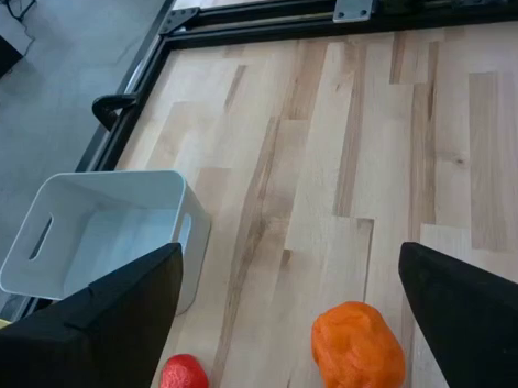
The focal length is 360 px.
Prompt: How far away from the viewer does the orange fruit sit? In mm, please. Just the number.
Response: 256

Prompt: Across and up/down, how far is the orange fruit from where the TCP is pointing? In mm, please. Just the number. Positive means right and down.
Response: (59, 134)

